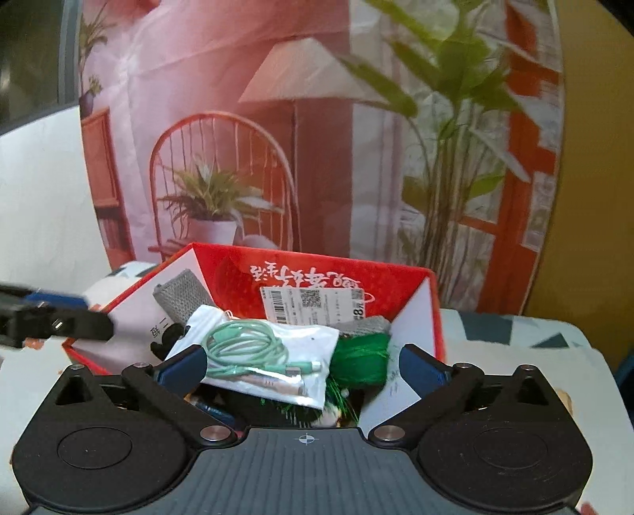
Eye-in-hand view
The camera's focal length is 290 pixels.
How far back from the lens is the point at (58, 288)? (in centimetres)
101.6
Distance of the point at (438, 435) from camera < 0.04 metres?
No
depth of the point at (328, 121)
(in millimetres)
525
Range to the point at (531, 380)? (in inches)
2.6
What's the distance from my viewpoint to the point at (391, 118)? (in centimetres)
48.5
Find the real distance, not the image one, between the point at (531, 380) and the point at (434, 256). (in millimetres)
562
